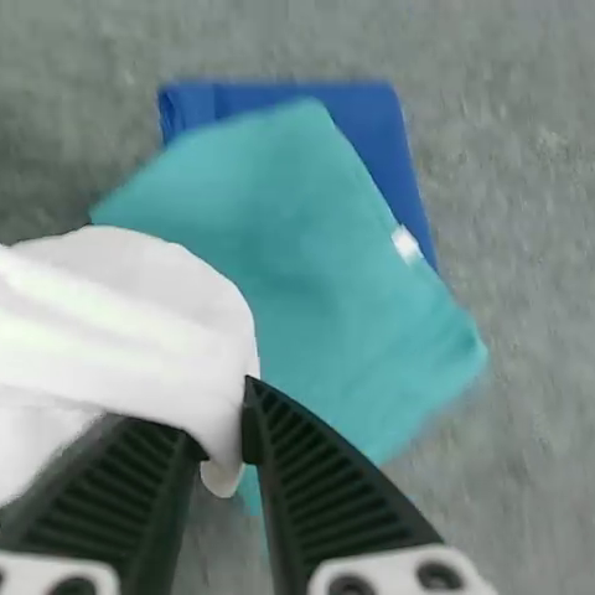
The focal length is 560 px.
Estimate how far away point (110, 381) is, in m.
0.120
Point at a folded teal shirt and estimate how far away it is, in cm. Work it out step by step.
Location: (322, 248)
Endpoints: (184, 138), (434, 410)
Size in pixels = sqrt((434 - 184)^2 + (410 - 138)^2) = 369 px
True size ≈ 17.5 cm
Depth = focal length * true size / size in pixels = 560 * 17.5 / 369 = 26.6 cm
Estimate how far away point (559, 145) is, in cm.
38.5
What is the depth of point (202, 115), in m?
0.265
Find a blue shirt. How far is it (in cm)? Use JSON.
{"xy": [372, 123], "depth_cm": 31.5}
